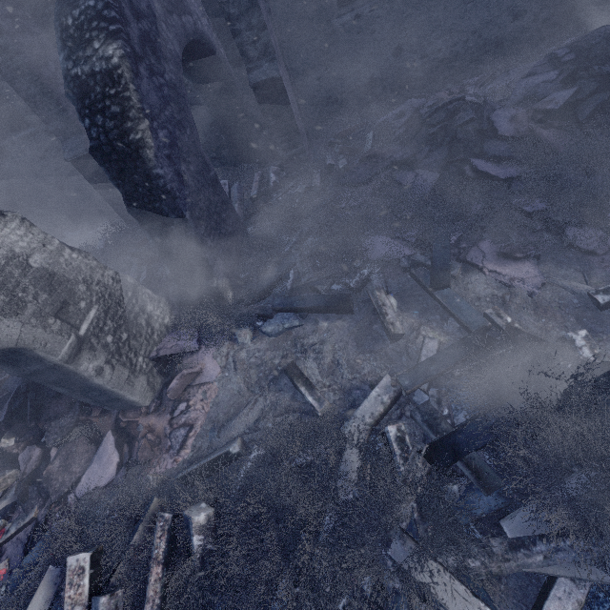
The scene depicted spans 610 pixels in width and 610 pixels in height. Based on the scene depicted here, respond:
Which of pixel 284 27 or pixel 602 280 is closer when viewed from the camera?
pixel 602 280

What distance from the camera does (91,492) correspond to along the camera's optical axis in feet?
13.0

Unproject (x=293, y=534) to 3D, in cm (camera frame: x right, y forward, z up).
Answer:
(-11, 278, -209)

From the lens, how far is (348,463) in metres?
3.07

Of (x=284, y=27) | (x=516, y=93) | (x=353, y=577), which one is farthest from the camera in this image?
(x=284, y=27)

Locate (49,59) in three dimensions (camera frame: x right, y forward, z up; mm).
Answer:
(-5021, 5984, 4816)

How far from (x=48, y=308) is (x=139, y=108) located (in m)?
2.52

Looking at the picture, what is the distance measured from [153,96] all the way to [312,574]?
549cm

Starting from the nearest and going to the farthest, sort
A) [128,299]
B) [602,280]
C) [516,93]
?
1. [602,280]
2. [128,299]
3. [516,93]

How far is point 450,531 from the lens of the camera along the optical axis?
8.05 feet

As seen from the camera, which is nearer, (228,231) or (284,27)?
(228,231)

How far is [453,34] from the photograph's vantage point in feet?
21.7

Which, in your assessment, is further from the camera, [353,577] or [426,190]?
[426,190]

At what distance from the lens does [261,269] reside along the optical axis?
534cm

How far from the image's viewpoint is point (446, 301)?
12.6 ft

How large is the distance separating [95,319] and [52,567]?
8.66 ft

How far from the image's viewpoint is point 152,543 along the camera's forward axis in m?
3.24

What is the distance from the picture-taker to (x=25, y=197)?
8.62m

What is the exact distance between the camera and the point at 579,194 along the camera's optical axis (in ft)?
13.1

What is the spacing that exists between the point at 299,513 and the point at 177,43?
6447 mm

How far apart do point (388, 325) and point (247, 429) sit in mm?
2193

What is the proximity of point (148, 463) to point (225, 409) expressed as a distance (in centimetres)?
116

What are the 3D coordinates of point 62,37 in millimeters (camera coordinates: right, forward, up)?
(-2847, 3580, 3138)
